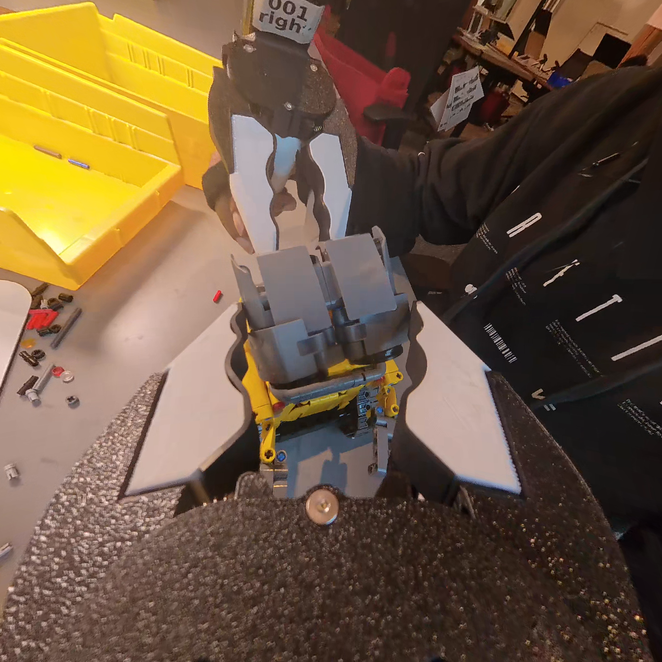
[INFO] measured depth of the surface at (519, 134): 0.32 m
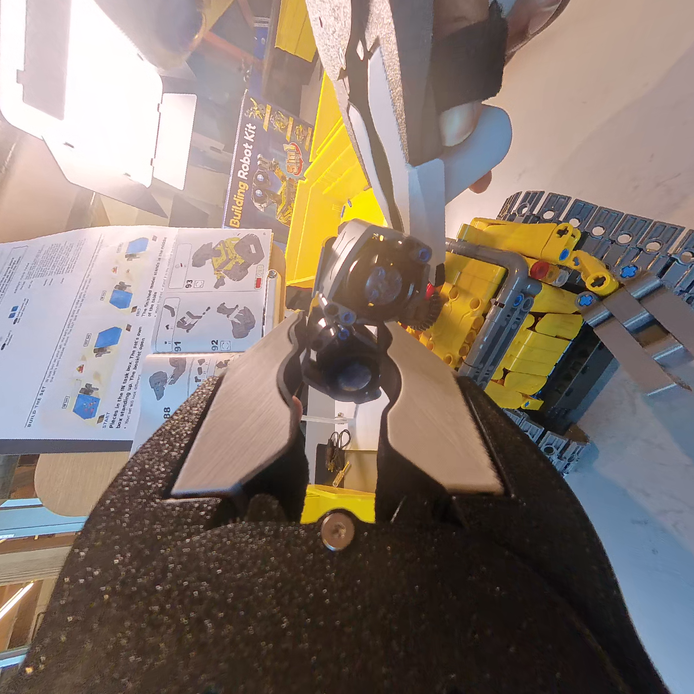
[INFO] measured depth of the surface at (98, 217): 2.90 m
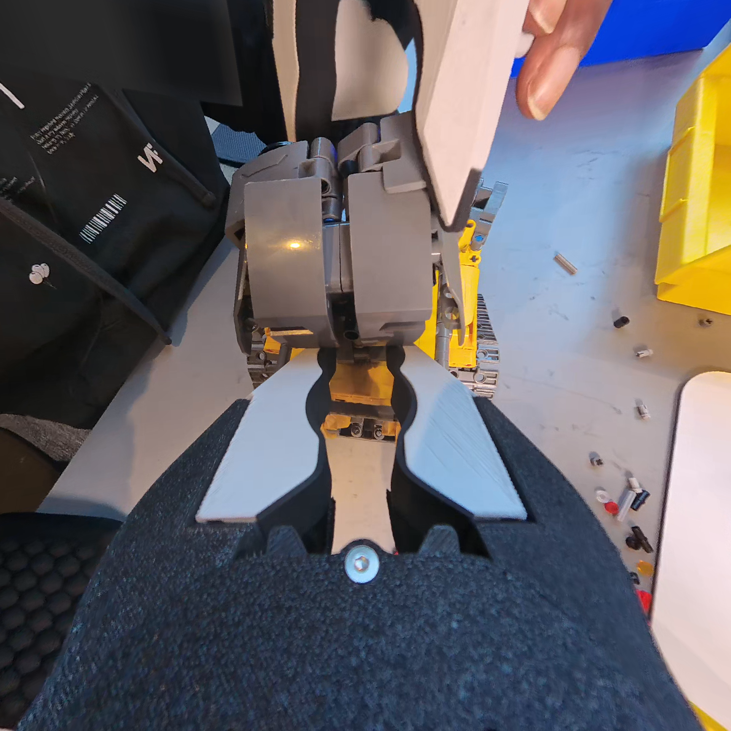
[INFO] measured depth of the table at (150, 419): 0.28 m
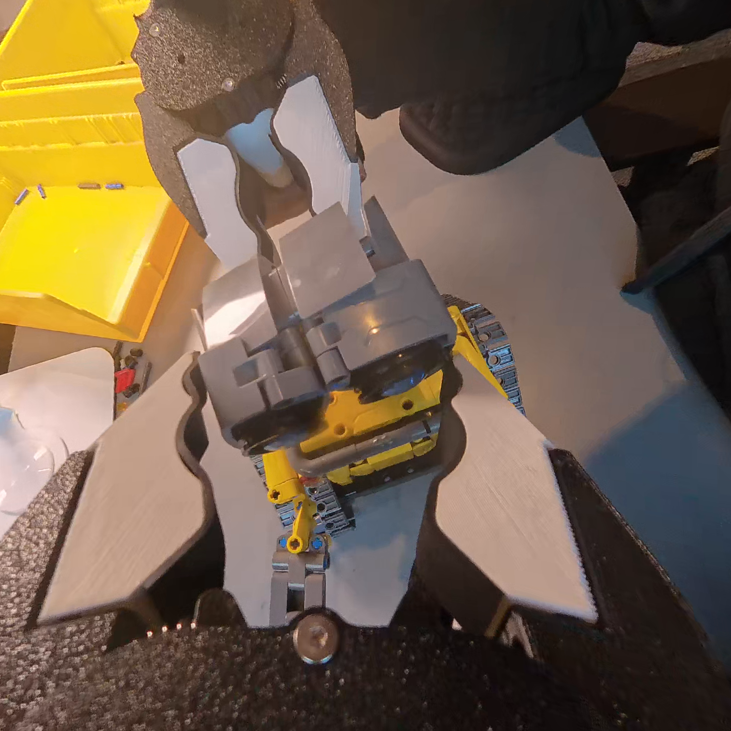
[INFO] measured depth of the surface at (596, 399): 0.28 m
